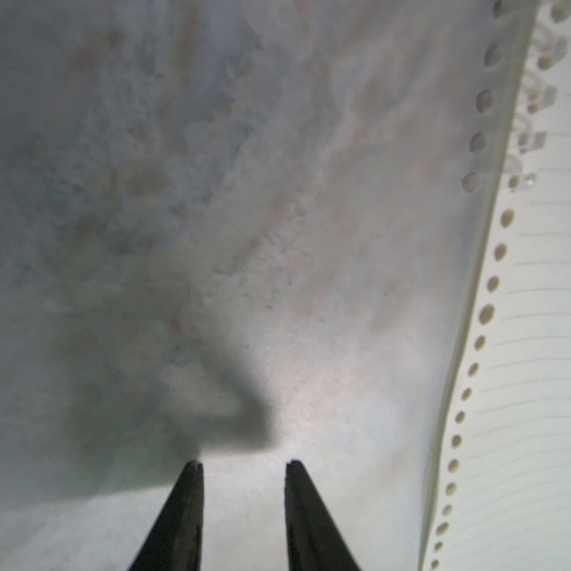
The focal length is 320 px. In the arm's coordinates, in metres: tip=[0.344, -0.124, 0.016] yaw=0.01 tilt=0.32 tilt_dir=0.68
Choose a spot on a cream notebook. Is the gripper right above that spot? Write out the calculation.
Cream notebook: pixel (570, 470)
Where the gripper would land: (236, 446)
Gap right in the image ≈ 0.168 m
Gap up in the image ≈ -0.049 m
Image right, in the arm's axes = (cos(yaw), sin(yaw)) = (cos(0.01), sin(0.01)) = (1.000, 0.010)
Image up, in the arm's axes = (-sin(yaw), cos(yaw)) = (-0.010, 1.000)
Move = gap right × image right + gap up × image up = 0.168 × (1.000, 0.010) + (-0.049) × (-0.010, 1.000) = (0.168, -0.047) m
Goal = tip + move = (0.344, -0.124) + (0.168, -0.047) = (0.512, -0.171) m
Distance to move = √(0.168² + (-0.047)²) = 0.174 m
Lined up (within 0.02 m)? 0.174 ≥ 0.02, so no
